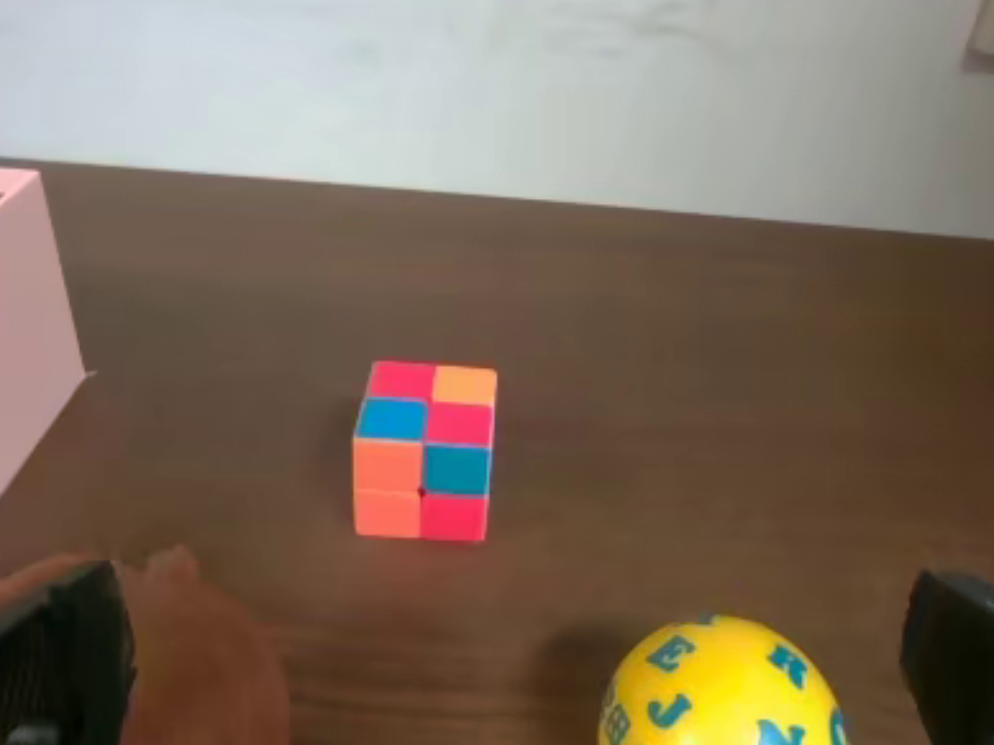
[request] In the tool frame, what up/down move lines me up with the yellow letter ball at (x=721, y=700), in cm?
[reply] For the arm to point straight at the yellow letter ball at (x=721, y=700), its up/down shift in the end effector's frame is 10 cm down.
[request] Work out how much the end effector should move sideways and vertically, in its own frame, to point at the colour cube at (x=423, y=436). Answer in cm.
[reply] The sideways and vertical offset from the gripper's axis to the colour cube at (x=423, y=436) is 4 cm left and 10 cm down.
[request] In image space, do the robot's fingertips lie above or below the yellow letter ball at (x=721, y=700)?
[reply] The robot's fingertips appear above the yellow letter ball at (x=721, y=700) in the frame.
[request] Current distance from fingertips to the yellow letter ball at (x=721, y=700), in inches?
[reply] The fingertips are 5 in from the yellow letter ball at (x=721, y=700).
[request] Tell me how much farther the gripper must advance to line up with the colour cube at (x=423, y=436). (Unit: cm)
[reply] I'd say 19 cm.
